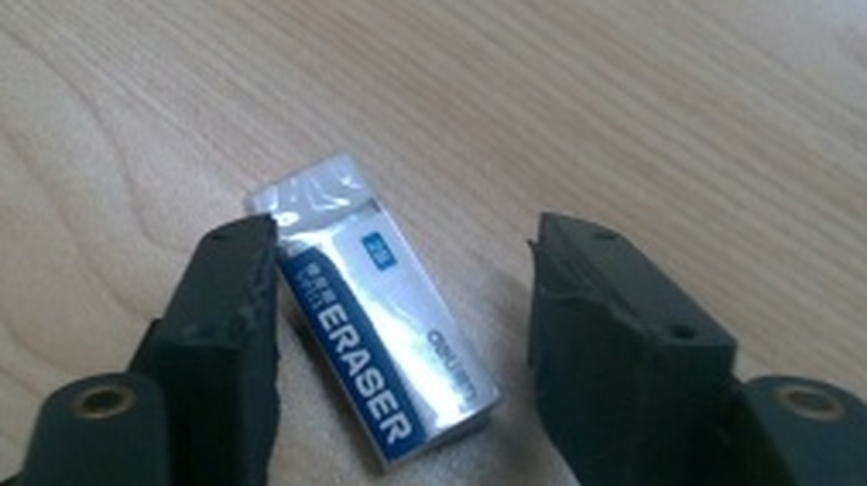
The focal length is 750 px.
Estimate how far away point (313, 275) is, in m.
0.108
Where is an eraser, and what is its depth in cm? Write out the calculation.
Pixel: (375, 313)
Endpoints: (299, 171), (445, 439)
Size in the image = sqrt((445 - 299)^2 + (439 - 171)^2) = 305 px
Real size ≈ 4.5 cm
Distance from the camera = focal length * real size / size in the image = 750 * 4.5 / 305 = 11.1 cm
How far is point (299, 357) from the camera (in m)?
0.112
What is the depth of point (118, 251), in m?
0.119
